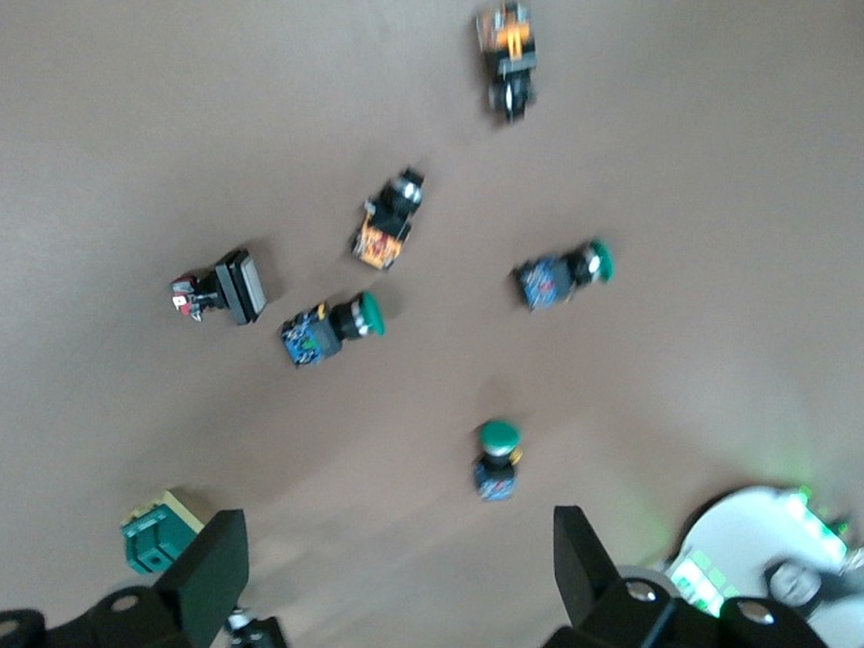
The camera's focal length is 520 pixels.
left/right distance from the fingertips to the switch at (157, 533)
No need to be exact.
0.22 meters to the left.

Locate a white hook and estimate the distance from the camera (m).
Not found.

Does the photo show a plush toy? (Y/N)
N.

